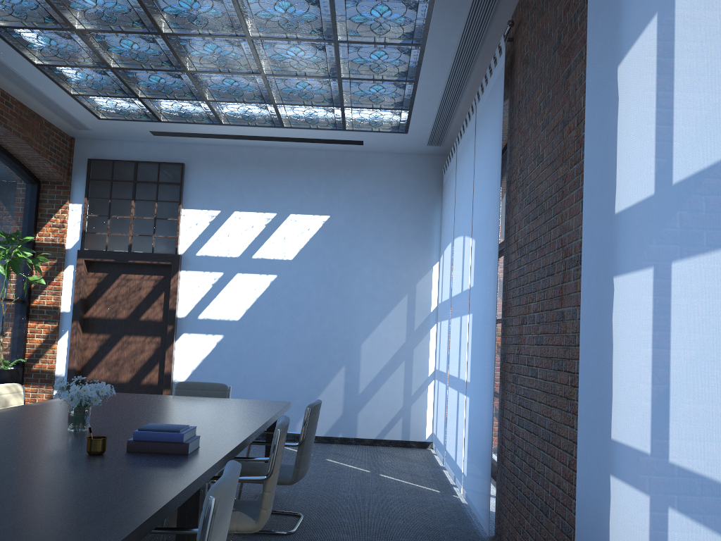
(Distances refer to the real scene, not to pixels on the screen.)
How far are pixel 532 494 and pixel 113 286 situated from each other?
22.0 feet

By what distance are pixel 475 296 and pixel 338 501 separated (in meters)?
2.15

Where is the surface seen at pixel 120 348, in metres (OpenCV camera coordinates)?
(-3.27, 0.72, 8.52)

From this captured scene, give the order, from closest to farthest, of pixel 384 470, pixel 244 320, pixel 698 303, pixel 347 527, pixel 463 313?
pixel 698 303, pixel 347 527, pixel 463 313, pixel 384 470, pixel 244 320

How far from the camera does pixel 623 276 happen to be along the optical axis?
7.65 ft

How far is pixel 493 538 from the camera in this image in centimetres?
457

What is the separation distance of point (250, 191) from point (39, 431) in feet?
18.4

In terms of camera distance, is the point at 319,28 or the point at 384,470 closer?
the point at 319,28

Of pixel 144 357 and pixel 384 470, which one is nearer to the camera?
pixel 384 470

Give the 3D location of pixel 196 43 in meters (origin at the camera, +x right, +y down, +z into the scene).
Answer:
(-1.50, -2.29, 5.68)

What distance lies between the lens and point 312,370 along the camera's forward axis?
27.6 feet

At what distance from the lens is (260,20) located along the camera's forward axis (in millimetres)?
5215

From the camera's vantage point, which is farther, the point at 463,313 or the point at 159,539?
the point at 463,313

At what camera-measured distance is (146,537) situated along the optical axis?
165 inches

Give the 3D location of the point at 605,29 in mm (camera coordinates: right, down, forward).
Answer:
(1037, -1125, 2637)

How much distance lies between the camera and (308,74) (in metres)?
6.23

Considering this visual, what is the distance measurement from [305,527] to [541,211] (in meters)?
2.81

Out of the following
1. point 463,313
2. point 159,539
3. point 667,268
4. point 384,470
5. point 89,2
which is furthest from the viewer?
point 384,470

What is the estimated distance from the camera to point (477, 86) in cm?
630

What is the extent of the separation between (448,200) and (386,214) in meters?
1.09

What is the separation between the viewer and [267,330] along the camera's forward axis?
8.46m

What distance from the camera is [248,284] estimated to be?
851cm

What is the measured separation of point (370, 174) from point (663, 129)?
6.69m
